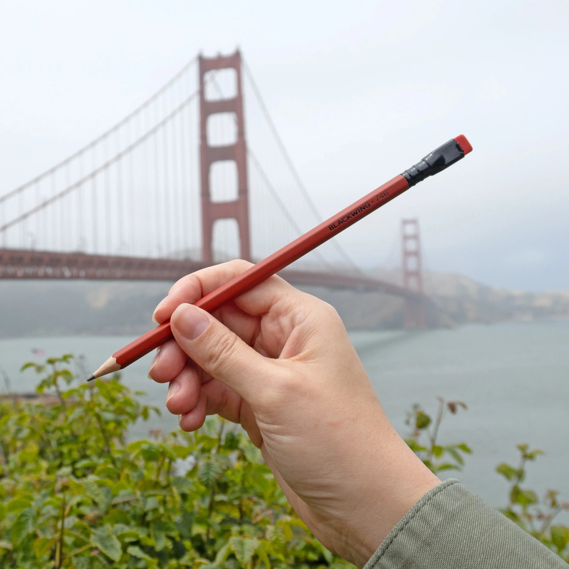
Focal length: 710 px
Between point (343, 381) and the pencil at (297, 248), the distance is 6.2 cm.
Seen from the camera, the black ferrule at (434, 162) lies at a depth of 31.1 cm.
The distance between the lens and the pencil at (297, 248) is 31.7 cm.
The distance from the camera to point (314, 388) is 30.4 cm.
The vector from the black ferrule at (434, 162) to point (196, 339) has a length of 13.2 cm.
